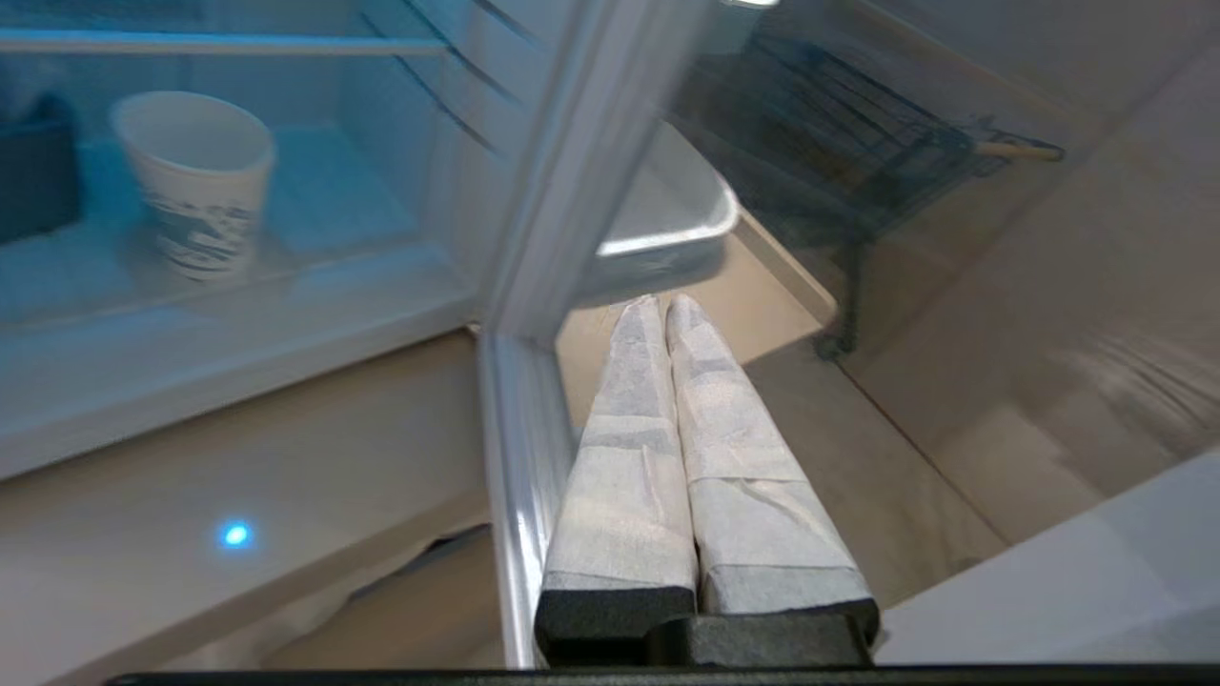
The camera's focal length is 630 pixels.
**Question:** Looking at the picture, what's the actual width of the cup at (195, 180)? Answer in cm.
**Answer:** 8.0

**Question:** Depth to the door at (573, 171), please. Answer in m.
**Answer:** 0.378

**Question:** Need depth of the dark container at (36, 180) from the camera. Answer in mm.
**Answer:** 376

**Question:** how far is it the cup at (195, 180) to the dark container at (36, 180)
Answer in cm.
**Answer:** 10.6

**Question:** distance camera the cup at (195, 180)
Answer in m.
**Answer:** 0.363

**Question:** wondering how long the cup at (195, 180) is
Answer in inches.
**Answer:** 4.5

